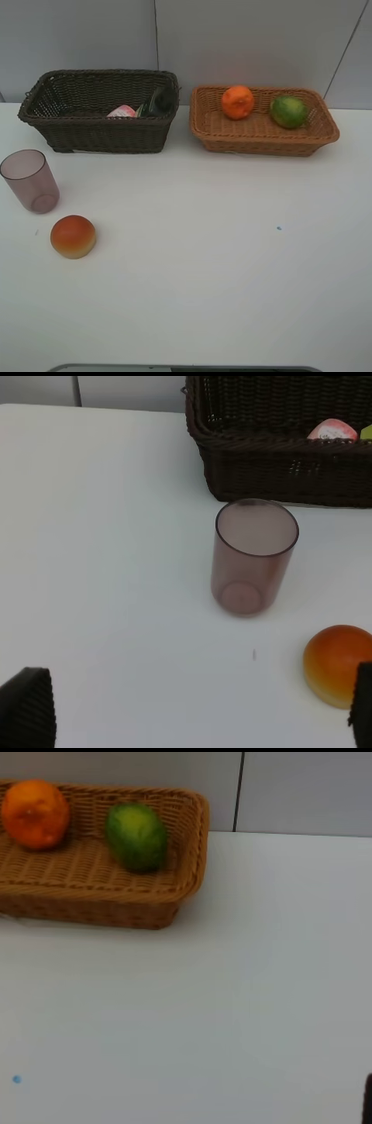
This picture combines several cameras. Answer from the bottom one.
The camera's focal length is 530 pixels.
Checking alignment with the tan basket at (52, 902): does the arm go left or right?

left

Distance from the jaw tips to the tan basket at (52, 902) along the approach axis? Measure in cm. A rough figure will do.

41 cm

